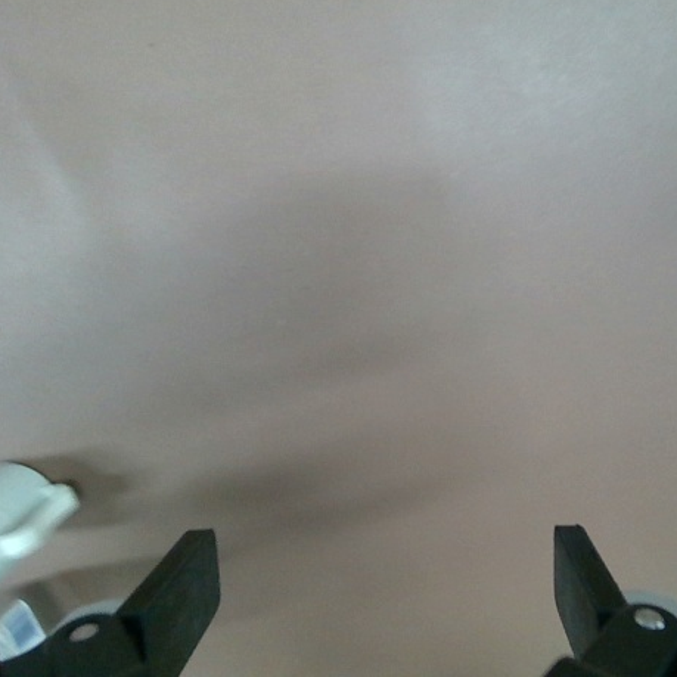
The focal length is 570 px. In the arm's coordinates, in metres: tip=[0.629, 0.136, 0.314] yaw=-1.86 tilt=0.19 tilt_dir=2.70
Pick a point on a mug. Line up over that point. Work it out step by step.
Mug: pixel (3, 515)
Spot straight below the gripper: (419, 282)
Error right in the picture ≈ -0.331 m
Error up in the picture ≈ -0.171 m
Picture right, in the arm's axes = (cos(yaw), sin(yaw)) = (cos(-1.86), sin(-1.86)) = (-0.285, -0.958)
Picture up, in the arm's axes = (-sin(yaw), cos(yaw)) = (0.958, -0.285)
Move = error right × picture right + error up × picture up = -0.331 × (-0.285, -0.958) + (-0.171) × (0.958, -0.285) = (-0.069, 0.366) m
New position = tip + move = (0.629, 0.136) + (-0.069, 0.366) = (0.560, 0.502) m
Length of the move = √((-0.069)² + 0.366²) = 0.372 m
Already lined up (within 0.02 m)? 0.372 ≥ 0.02, so no
